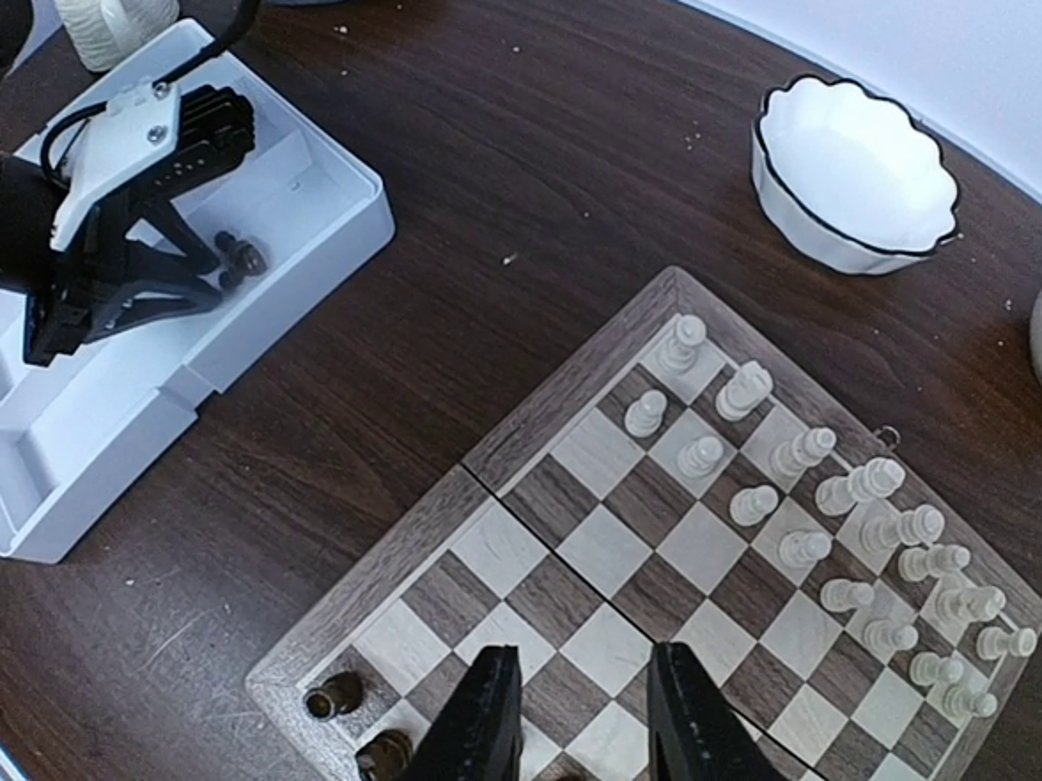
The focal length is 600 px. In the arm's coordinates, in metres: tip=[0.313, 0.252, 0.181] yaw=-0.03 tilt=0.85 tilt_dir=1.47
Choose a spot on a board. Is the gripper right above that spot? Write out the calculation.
Board: pixel (569, 546)
Going straight down, the gripper lands at: (560, 640)
Gap right in the picture: about 0.004 m
Gap up in the picture: about 0.040 m
Picture right, in the arm's axes = (cos(yaw), sin(yaw)) = (cos(-0.03), sin(-0.03)) = (1.000, -0.030)
Picture up, in the arm's axes = (-sin(yaw), cos(yaw)) = (0.030, 1.000)
Move = gap right * picture right + gap up * picture up = 0.004 * (1.000, -0.030) + 0.040 * (0.030, 1.000) = (0.005, 0.040) m
New position = tip + move = (0.313, 0.252) + (0.005, 0.040) = (0.318, 0.292) m
Length of the move = sqrt(0.005^2 + 0.040^2) = 0.040 m
Lined up (within 0.02 m)? 0.040 >= 0.02, so no
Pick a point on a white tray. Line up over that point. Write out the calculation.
White tray: pixel (89, 422)
Going straight down, the gripper lands at: (560, 640)
Gap right in the picture: about -0.264 m
Gap up in the picture: about 0.088 m
Picture right, in the arm's axes = (cos(yaw), sin(yaw)) = (cos(-0.03), sin(-0.03)) = (1.000, -0.030)
Picture up, in the arm's axes = (-sin(yaw), cos(yaw)) = (0.030, 1.000)
Move = gap right * picture right + gap up * picture up = -0.264 * (1.000, -0.030) + 0.088 * (0.030, 1.000) = (-0.261, 0.096) m
New position = tip + move = (0.313, 0.252) + (-0.261, 0.096) = (0.052, 0.348) m
Length of the move = sqrt((-0.261)^2 + 0.096^2) = 0.278 m
Already lined up (within 0.02 m)? 0.278 >= 0.02, so no
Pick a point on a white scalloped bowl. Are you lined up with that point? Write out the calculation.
White scalloped bowl: pixel (853, 183)
Going straight down, the gripper lands at: (560, 640)
Gap right in the picture: about 0.192 m
Gap up in the picture: about 0.258 m
Picture right, in the arm's axes = (cos(yaw), sin(yaw)) = (cos(-0.03), sin(-0.03)) = (1.000, -0.030)
Picture up, in the arm's axes = (-sin(yaw), cos(yaw)) = (0.030, 1.000)
Move = gap right * picture right + gap up * picture up = 0.192 * (1.000, -0.030) + 0.258 * (0.030, 1.000) = (0.200, 0.252) m
New position = tip + move = (0.313, 0.252) + (0.200, 0.252) = (0.513, 0.504) m
Length of the move = sqrt(0.200^2 + 0.252^2) = 0.322 m
Lined up (within 0.02 m)? 0.322 >= 0.02, so no
